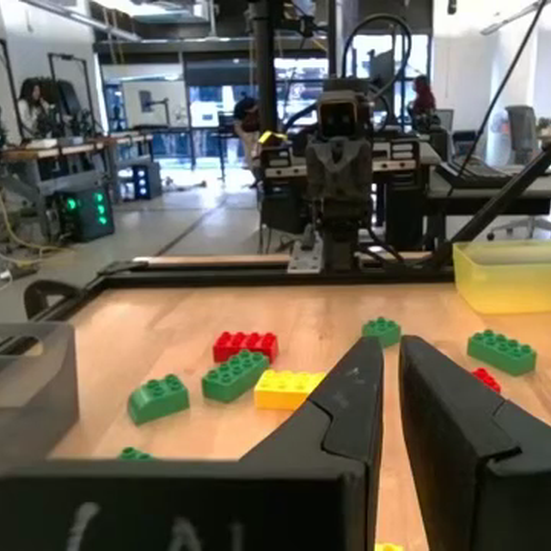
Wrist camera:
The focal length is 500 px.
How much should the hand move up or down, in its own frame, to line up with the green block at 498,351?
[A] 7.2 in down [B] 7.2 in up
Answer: [A]
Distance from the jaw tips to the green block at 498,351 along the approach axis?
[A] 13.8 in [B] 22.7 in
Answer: [A]
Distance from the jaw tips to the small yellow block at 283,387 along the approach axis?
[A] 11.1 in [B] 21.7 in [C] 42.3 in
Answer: [A]
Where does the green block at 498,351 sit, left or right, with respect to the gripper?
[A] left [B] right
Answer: [B]
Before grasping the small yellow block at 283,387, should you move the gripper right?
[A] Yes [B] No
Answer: [B]
